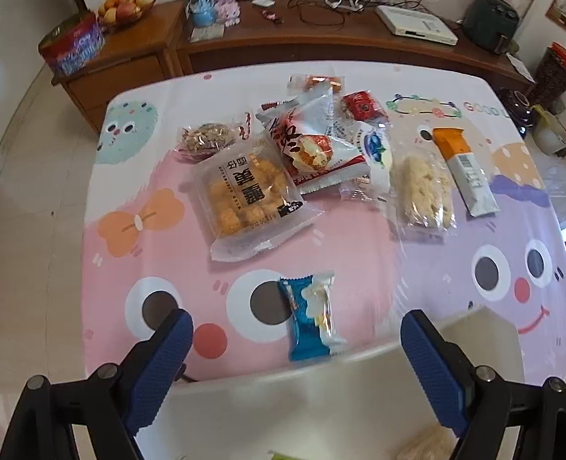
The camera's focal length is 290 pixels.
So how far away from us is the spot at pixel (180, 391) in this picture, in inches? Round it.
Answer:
Around 9 in.
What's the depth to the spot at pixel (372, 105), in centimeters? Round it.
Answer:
That's 31 cm.
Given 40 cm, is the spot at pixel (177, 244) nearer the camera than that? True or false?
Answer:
true
